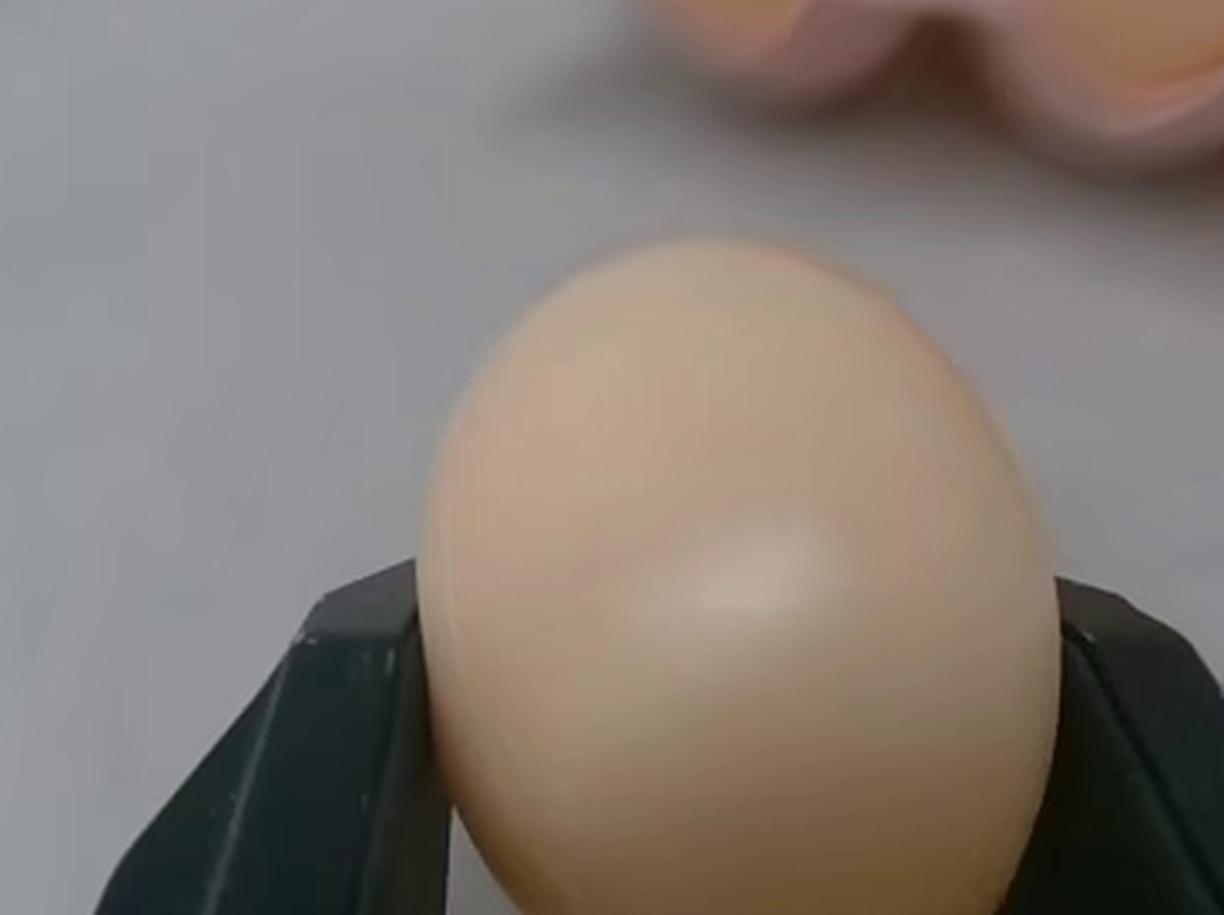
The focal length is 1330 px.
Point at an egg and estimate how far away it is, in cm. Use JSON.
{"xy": [746, 628], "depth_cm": 6.9}
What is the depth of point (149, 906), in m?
0.064
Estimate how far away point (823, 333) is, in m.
0.079
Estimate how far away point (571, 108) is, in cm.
15.8
